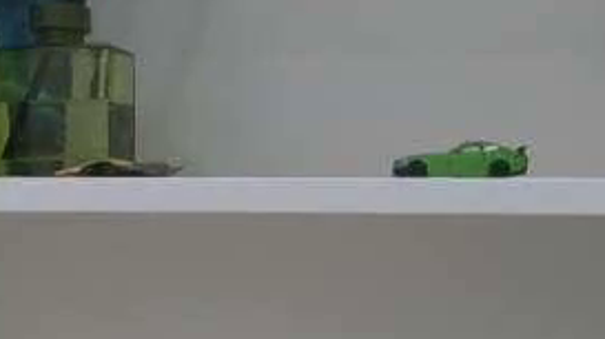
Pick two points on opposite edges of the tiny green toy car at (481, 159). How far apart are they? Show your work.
Physical span ≈ 7.9 cm
Edge pixels: (397, 159), (528, 159)
Span in pixels = 528 - 397 = 131 px
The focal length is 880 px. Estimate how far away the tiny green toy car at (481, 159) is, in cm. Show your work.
Distance = focal length × physical span / span in pixels = 880 × 7.9 / 131 = 53.1 cm
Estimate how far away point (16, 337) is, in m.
0.725
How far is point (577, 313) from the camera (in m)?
0.673
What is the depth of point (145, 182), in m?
0.455
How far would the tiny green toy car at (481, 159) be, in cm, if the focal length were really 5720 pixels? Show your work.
Distance = focal length × physical span / span in pixels = 5720 × 7.9 / 131 = 344.9 cm
